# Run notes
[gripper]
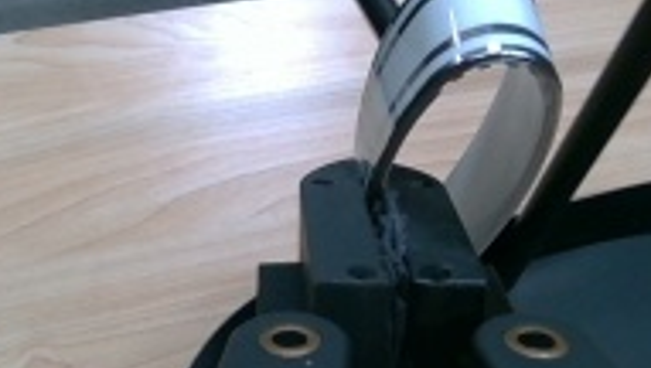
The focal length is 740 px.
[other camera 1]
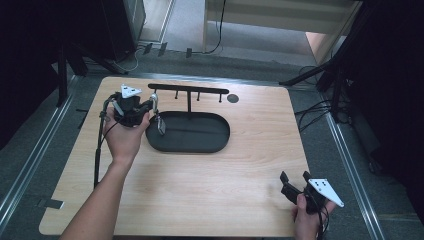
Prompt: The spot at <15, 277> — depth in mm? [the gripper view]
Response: 277

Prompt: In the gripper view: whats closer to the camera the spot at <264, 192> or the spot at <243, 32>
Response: spot at <264, 192>

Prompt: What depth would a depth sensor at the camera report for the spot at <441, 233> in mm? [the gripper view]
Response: 99

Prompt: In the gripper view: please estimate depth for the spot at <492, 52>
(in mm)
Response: 93

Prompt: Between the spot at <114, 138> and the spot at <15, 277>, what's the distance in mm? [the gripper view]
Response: 80

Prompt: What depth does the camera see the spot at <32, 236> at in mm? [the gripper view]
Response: 290

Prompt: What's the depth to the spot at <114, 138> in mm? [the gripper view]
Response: 329

